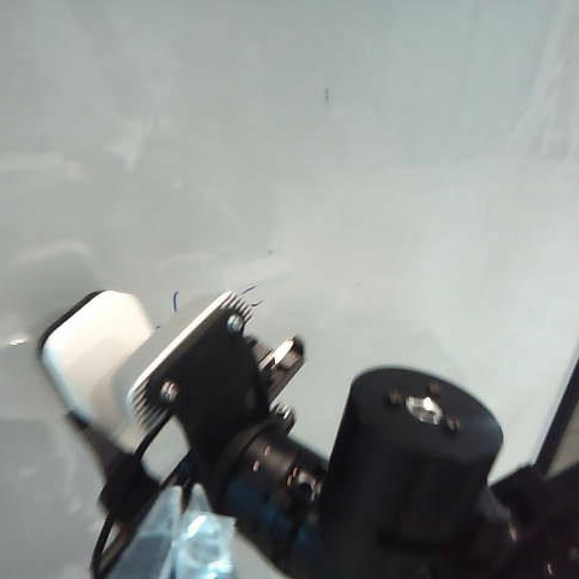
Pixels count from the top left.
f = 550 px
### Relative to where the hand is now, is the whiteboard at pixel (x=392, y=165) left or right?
right

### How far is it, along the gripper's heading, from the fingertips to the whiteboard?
37.3 cm

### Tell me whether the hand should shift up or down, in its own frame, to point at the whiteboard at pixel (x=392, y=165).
down

